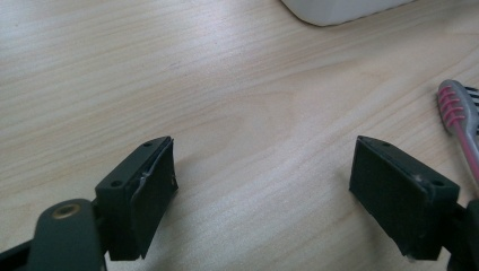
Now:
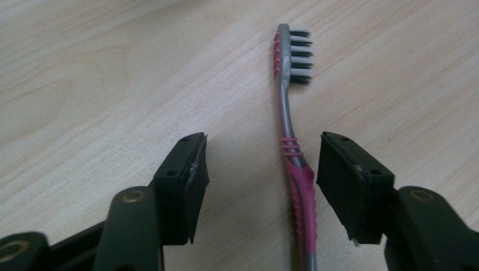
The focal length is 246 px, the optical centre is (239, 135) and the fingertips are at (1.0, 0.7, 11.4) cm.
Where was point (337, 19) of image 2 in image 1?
out of view
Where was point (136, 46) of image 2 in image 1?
[300, 93]
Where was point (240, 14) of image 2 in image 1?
[392, 74]
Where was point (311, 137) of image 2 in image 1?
out of view
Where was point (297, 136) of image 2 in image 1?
out of view
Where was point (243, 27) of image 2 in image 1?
[397, 85]
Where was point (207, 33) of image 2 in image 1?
[364, 87]
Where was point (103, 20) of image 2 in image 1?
[270, 72]
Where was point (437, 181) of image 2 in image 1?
out of view
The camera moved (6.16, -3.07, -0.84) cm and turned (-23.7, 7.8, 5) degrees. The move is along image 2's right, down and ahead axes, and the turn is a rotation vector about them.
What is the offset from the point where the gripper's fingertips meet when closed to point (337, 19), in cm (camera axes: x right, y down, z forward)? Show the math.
Match in image 1: out of view, so can't triangulate
Depth ≈ 13.4 cm
Right of the camera = (x - centre x) * depth / focal length = (337 - 239) * 13.4 / 246 = 5.3 cm
Down from the camera = (y - centre y) * depth / focal length = (19 - 135) * 13.4 / 246 = -6.3 cm
From the fingertips = (right, down, depth) - fingertips = (5.3, -6.3, 13.4) - (1.0, 0.7, 11.4) = (4.3, -7.0, 2.0) cm
Would the fingertips close on that exact spot? no
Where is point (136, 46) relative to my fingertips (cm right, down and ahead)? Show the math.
Match in image 1: (300, 93)
Lens distortion: small
Without the rotation = (300, 93) rotated by (23.7, -7.8, -5) degrees = (263, -29)
Parallax in x = 263 - 136 = 127 px
Pixels from centre = 263 - 239 = 24 px
Depth = (focal length * move right - pixels from centre * move ahead) / parallax = (246 * 6.16 - 24 * (-0.84)) / 127 = (1515.36 - (-20.16)) / 127 = 1535.52 / 127 = 12.1 cm
Right of the camera = (x - centre x) * depth / focal length = (136 - 239) * 12.1 / 246 = -5.1 cm
Down from the camera = (y - centre y) * depth / focal length = (46 - 135) * 12.1 / 246 = -4.4 cm
From the fingertips = (right, down, depth) - fingertips = (-5.1, -4.4, 12.1) - (1.0, 0.7, 11.4) = (-6.1, -5.1, 0.7) cm
Would the fingertips close on that exact spot? no
